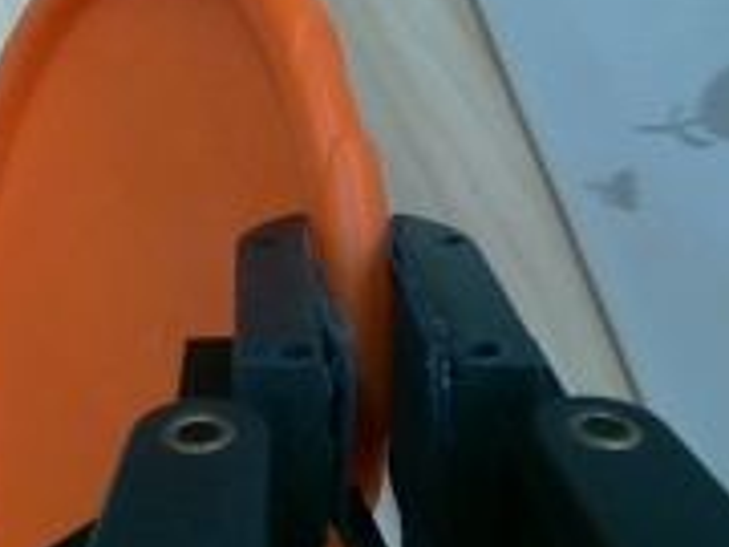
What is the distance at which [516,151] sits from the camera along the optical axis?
288 millimetres

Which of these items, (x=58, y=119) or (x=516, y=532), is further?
(x=58, y=119)

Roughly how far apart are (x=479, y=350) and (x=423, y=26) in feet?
0.739

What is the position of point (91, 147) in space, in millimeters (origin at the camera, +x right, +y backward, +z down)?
(-59, -185, -27)

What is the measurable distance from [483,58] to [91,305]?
0.165 metres

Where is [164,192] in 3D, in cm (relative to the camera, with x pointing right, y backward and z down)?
(-4.0, -17.0, -1.6)

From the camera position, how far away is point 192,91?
164 mm

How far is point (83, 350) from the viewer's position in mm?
186

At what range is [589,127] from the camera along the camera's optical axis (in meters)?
0.257

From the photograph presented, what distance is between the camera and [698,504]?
6.5 centimetres

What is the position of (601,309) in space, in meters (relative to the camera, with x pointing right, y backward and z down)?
(0.072, -0.280, 0.011)

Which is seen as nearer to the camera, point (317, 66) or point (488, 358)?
point (488, 358)

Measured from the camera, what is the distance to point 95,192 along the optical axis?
0.604 feet

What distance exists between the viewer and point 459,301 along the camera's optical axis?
0.088 metres

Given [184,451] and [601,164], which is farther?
[601,164]

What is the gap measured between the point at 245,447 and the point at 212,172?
100 millimetres

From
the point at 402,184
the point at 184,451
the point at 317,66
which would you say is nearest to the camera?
the point at 184,451

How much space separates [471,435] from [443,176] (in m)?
0.204

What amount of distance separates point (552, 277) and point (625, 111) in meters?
0.060

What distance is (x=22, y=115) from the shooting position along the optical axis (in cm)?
19.9

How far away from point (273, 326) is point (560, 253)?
212 mm

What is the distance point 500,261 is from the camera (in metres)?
0.276

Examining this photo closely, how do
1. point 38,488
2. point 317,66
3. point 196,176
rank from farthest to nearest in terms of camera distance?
point 38,488, point 196,176, point 317,66
